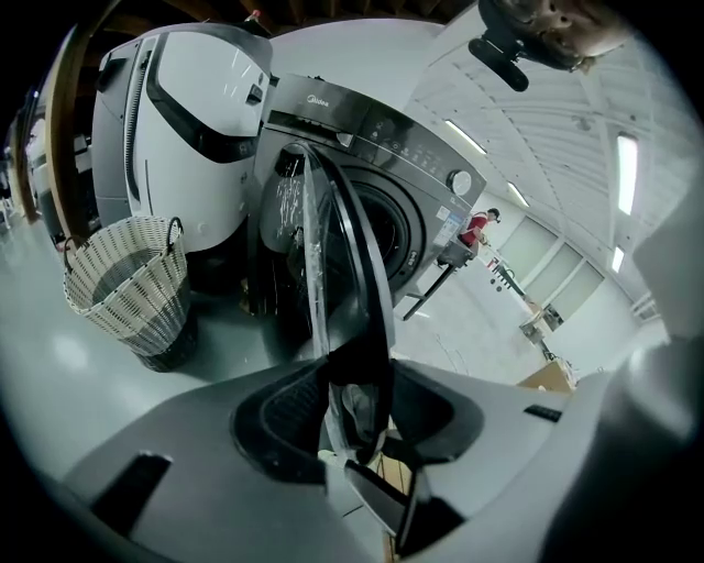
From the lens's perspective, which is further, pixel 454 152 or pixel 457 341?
pixel 457 341

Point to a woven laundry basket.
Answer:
(125, 286)

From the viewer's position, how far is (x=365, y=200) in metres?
0.39

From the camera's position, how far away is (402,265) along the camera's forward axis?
0.55m

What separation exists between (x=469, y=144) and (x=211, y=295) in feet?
15.73

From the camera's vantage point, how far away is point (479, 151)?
263.4 cm

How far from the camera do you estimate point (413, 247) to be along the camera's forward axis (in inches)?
19.63

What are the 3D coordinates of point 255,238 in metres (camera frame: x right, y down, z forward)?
(-0.286, -0.123, 0.427)

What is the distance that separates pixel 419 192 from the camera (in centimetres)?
37.7

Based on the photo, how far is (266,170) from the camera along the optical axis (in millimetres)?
317

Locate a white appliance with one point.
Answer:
(198,121)

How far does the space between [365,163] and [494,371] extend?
101.50 inches

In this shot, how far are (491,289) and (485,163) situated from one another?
10.326ft

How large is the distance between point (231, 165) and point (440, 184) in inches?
28.13

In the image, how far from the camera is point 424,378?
0.07 m

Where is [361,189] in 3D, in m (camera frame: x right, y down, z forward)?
(0.014, -0.222, 0.372)

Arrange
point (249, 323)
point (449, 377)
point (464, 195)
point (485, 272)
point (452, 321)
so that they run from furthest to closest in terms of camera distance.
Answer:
point (485, 272)
point (452, 321)
point (249, 323)
point (464, 195)
point (449, 377)

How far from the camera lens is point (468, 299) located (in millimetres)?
2566

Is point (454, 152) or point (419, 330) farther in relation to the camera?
point (419, 330)
